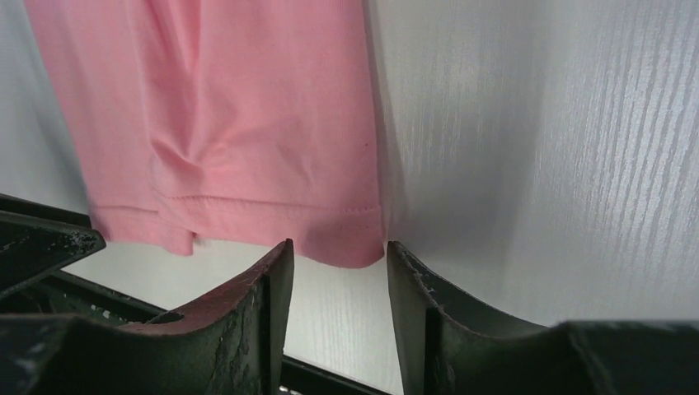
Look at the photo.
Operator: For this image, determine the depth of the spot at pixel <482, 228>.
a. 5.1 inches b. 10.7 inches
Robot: a
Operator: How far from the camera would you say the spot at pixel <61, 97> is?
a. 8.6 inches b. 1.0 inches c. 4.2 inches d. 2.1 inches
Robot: a
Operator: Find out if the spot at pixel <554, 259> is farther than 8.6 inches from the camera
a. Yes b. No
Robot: b
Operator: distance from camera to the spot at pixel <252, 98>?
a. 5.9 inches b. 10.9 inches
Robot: a
